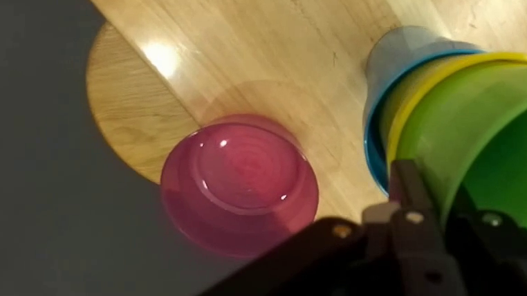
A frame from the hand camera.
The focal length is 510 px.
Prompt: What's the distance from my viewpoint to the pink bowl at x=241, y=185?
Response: Approx. 17.0 inches

